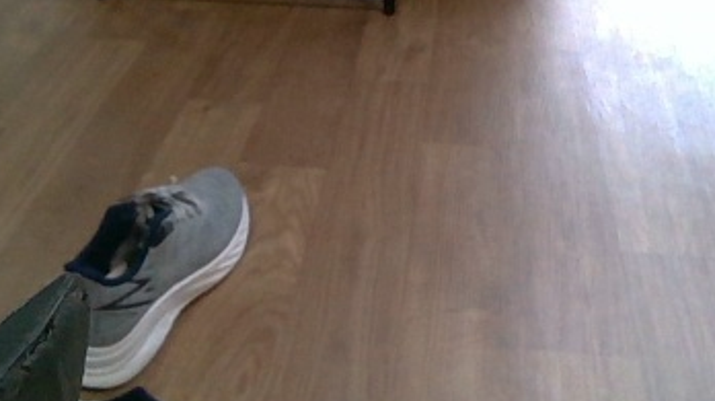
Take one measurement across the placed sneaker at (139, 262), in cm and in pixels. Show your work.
True size ≈ 10.4 cm
Opposite edges: (98, 226), (186, 304)
Apparent size = sqrt((186 - 98)^2 + (304 - 226)^2) = 118 px
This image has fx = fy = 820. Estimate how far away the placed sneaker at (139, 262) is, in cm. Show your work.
Distance from the camera = focal length * true size / apparent size = 820 * 10.4 / 118 = 72.3 cm
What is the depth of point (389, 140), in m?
0.999
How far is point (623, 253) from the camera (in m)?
0.826
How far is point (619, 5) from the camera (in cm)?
131.7
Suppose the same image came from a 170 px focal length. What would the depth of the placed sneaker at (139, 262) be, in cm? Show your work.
Distance from the camera = focal length * true size / apparent size = 170 * 10.4 / 118 = 15.0 cm
